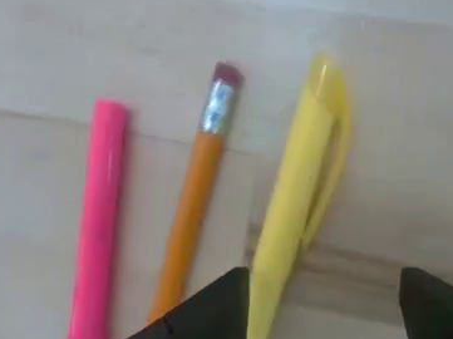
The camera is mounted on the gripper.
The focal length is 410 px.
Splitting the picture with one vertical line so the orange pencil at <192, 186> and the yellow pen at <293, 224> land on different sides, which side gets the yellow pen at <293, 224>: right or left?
Right

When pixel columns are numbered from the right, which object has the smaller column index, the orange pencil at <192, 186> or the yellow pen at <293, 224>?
The yellow pen

